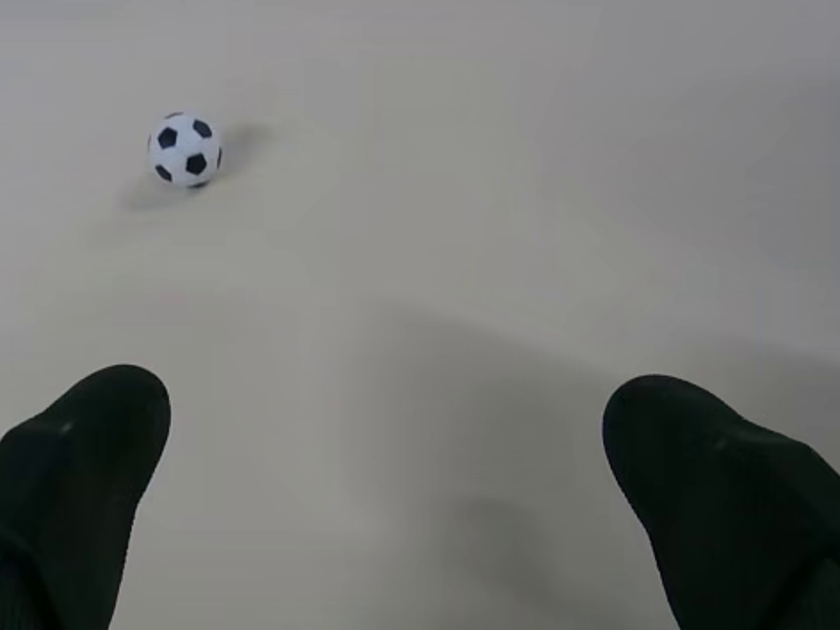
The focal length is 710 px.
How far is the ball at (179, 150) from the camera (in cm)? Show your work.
True span ≈ 2.7 cm
Opposite edges: (148, 150), (223, 150)
Span in pixels = 223 - 148 = 75 px
Depth = focal length * true span / span in pixels = 710 * 2.7 / 75 = 25.6 cm
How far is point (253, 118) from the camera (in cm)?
26.5
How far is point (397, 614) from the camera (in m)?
0.117
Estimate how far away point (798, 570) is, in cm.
6.4
